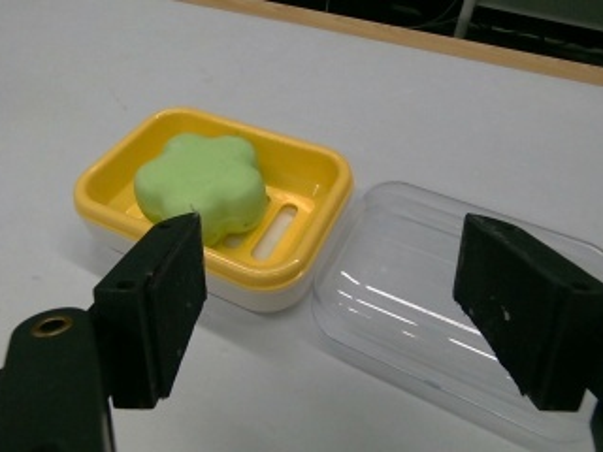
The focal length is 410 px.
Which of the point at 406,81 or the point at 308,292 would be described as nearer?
the point at 308,292

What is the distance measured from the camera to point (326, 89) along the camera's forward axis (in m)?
0.327

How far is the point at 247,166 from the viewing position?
0.668ft

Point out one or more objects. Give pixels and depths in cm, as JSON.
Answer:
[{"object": "green flower-shaped soap", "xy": [200, 187], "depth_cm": 19.1}, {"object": "yellow soap dish", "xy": [311, 177], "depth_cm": 23.2}]

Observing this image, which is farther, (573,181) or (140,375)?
(573,181)

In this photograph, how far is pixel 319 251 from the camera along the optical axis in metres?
0.186

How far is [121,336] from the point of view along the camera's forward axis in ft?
0.224

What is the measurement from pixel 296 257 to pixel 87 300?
11.2cm

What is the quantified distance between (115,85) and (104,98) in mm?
20

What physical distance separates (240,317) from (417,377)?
85 mm

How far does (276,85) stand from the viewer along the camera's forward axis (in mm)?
330

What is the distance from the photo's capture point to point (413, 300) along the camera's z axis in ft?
0.665

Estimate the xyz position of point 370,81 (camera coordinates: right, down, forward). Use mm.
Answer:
(56, -117, 333)

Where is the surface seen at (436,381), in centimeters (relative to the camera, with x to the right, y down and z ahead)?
(5.8, 6.7, 17.8)

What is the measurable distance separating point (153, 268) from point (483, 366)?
0.531ft

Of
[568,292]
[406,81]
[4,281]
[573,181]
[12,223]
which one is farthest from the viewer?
[406,81]

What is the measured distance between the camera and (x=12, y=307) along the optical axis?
0.202 metres

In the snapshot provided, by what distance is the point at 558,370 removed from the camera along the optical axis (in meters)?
0.071
